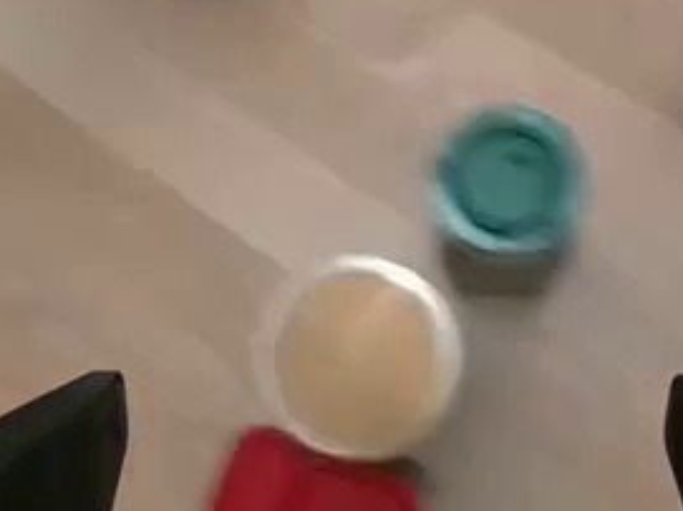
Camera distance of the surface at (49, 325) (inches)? ~15 in.
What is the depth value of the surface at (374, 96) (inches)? ~14 in.
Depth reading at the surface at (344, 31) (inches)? ~15 in.
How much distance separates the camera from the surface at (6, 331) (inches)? ~15 in.
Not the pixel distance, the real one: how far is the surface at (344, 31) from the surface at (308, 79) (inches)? ~1 in.
